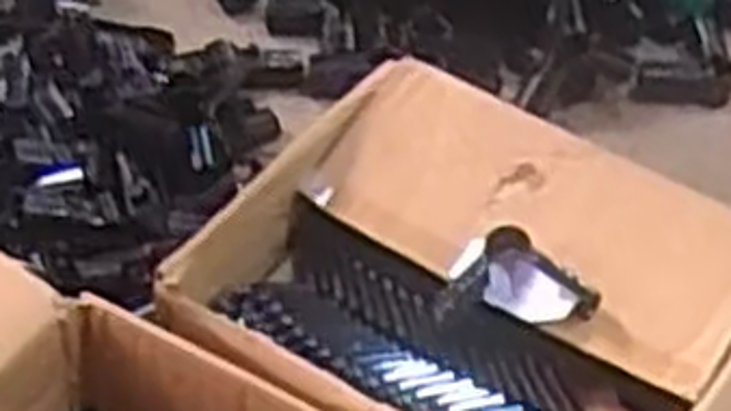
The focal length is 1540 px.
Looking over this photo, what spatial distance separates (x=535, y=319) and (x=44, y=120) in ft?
1.336

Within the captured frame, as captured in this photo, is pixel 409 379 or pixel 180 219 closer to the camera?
pixel 409 379

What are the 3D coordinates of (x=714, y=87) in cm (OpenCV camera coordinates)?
(29.6, -9.9, 132.5)

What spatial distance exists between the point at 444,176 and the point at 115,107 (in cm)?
26.4

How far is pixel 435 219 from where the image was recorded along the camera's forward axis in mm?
1055

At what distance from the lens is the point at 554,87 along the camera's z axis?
4.172ft

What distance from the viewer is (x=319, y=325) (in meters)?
1.023

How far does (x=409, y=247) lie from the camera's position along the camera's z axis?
1.045 m

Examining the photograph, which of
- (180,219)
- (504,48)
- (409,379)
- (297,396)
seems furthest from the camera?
(504,48)

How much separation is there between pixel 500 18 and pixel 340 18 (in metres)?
0.133

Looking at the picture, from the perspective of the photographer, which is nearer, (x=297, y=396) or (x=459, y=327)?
(x=297, y=396)

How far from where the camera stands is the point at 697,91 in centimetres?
131.5

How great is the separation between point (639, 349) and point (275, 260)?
252 mm

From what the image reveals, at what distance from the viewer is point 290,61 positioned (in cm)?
129.1

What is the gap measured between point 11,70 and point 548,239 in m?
0.443

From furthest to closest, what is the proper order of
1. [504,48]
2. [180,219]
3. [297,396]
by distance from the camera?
1. [504,48]
2. [180,219]
3. [297,396]

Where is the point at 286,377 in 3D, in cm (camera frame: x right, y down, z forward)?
(-4.7, 10.2, 91.3)

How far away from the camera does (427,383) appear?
1004mm

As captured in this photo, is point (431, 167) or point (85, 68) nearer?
point (431, 167)

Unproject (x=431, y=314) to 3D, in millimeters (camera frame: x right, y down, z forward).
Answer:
(43, 72, 1012)

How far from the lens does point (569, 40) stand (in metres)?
1.270

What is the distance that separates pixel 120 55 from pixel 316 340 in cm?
34.1

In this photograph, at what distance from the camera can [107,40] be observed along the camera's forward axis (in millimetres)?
1239
